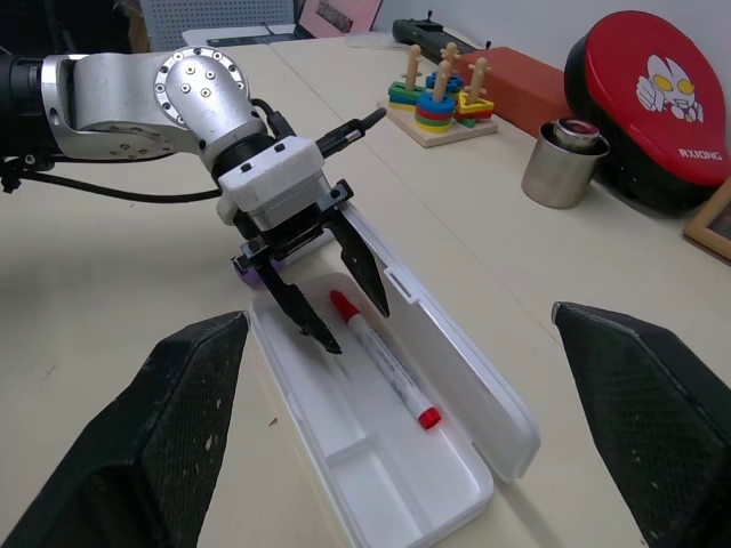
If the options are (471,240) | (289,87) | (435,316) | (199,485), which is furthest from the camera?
(289,87)

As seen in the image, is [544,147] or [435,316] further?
[544,147]

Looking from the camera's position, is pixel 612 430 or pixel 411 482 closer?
pixel 612 430

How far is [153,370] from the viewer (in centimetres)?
6.9

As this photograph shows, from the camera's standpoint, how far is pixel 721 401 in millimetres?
61

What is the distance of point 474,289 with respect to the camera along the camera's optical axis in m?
0.400

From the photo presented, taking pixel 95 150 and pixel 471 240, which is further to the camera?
pixel 471 240

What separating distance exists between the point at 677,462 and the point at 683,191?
0.553 metres

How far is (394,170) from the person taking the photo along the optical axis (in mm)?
530

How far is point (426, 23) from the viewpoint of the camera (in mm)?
874

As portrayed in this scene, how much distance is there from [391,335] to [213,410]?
0.258m

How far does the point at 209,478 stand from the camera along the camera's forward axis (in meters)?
0.078

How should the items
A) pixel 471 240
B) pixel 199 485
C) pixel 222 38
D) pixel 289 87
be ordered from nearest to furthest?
pixel 199 485
pixel 471 240
pixel 289 87
pixel 222 38

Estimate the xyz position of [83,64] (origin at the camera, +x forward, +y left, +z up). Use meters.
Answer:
(0.262, 0.163, 0.125)

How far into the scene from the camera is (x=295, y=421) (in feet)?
0.946

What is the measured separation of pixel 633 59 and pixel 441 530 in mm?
539

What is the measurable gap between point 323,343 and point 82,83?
214 millimetres

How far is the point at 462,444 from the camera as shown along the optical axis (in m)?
0.283

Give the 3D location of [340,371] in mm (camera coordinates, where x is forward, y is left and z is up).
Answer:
(317, 13, -68)

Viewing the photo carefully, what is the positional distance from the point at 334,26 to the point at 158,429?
4.340 ft

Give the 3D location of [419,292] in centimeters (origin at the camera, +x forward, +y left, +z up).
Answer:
(25.7, -3.4, -1.0)

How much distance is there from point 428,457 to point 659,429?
0.229 m

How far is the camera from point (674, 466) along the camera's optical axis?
0.213 feet
